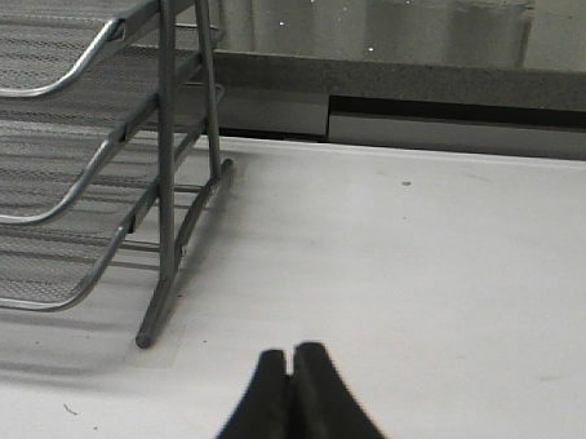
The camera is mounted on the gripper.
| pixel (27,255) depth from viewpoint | 18.0in |
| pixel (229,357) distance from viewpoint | 15.2in |
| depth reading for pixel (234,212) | 21.7in |
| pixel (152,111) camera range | 15.4in |
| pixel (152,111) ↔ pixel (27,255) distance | 6.0in |
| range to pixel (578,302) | 17.7in |
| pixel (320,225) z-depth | 21.1in |
